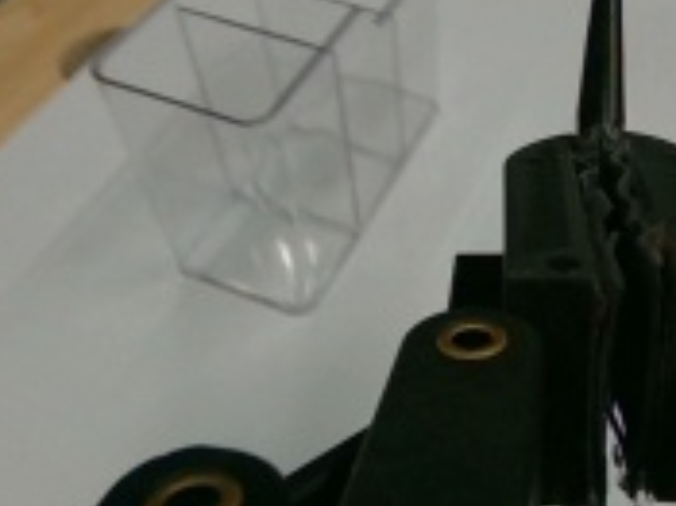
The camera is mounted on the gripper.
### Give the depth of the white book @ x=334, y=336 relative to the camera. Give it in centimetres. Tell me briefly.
I can't see the white book here.

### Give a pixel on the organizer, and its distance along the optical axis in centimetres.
x=280, y=133, 25.6 centimetres

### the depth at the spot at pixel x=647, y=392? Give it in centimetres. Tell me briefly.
The estimated depth of the spot at pixel x=647, y=392 from the camera is 7.9 centimetres.

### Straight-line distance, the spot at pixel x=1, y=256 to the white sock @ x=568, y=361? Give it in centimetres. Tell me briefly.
This image doesn't seem to have a white sock in it.

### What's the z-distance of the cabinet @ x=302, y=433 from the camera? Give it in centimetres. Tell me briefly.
I don't see the cabinet anywhere in the frame.

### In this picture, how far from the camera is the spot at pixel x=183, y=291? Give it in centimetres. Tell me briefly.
In this image, the depth of the spot at pixel x=183, y=291 is roughly 34.2 centimetres.

